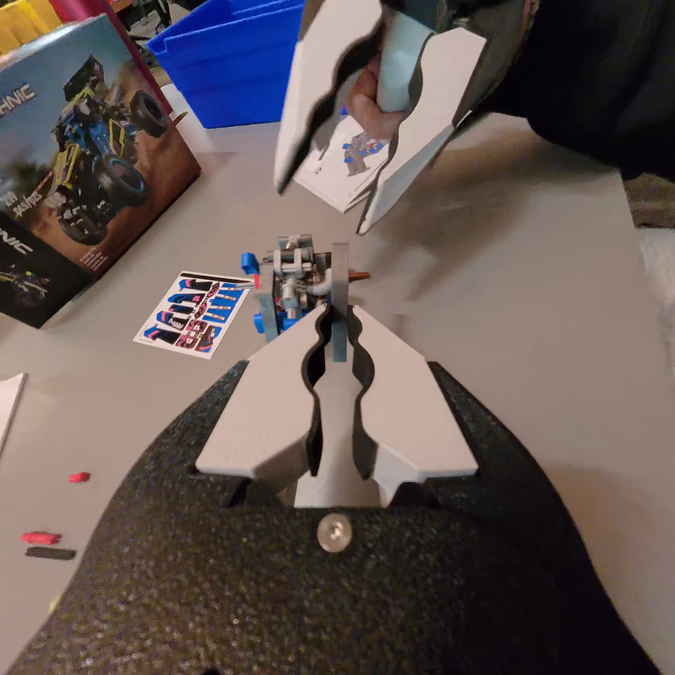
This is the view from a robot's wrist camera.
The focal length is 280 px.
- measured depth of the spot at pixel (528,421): 15 centimetres
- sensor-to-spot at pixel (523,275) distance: 19 centimetres
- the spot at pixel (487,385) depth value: 16 centimetres
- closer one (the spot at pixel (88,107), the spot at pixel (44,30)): the spot at pixel (88,107)
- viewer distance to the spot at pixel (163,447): 7 centimetres
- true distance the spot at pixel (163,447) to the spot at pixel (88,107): 35 centimetres
